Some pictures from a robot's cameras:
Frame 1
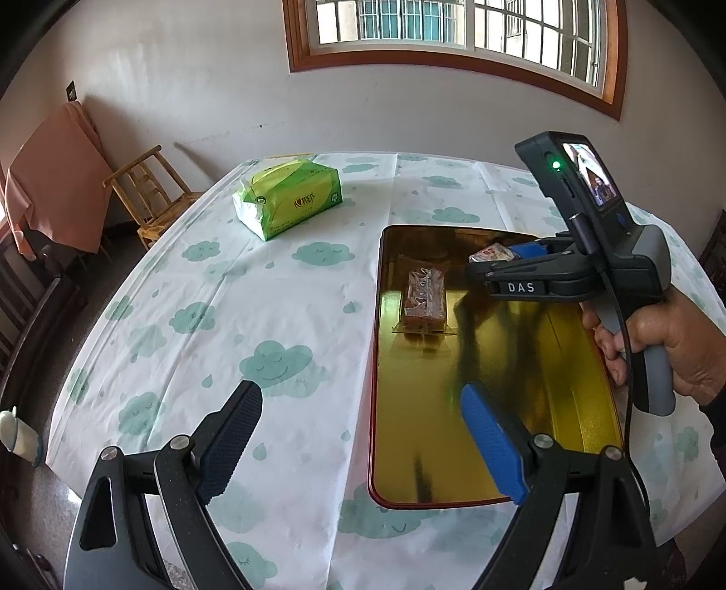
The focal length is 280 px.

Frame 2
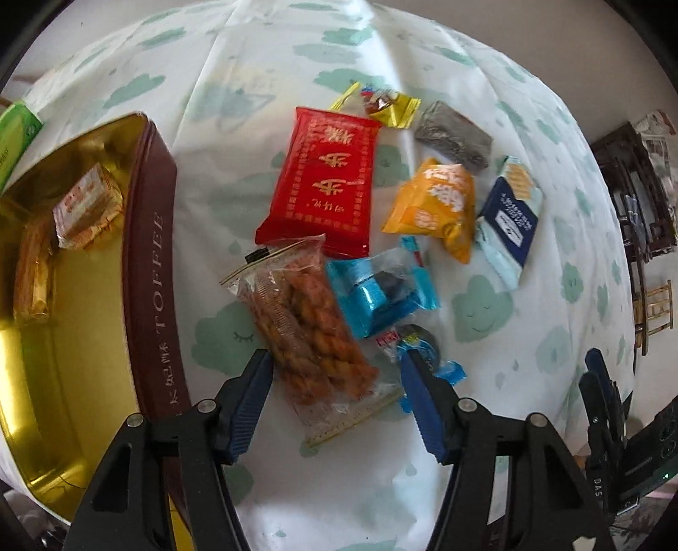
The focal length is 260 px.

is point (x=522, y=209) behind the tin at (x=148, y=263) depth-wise yes
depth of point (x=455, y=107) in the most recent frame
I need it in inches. 7.7
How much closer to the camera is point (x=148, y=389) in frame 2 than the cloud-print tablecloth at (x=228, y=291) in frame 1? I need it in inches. 8.2
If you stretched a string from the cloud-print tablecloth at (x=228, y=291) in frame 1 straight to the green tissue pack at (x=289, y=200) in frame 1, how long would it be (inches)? 5.5
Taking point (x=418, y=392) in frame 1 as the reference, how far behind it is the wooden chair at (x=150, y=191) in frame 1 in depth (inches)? 35.1
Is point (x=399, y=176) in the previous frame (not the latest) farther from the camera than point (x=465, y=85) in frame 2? yes
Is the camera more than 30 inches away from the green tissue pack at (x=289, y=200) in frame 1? no
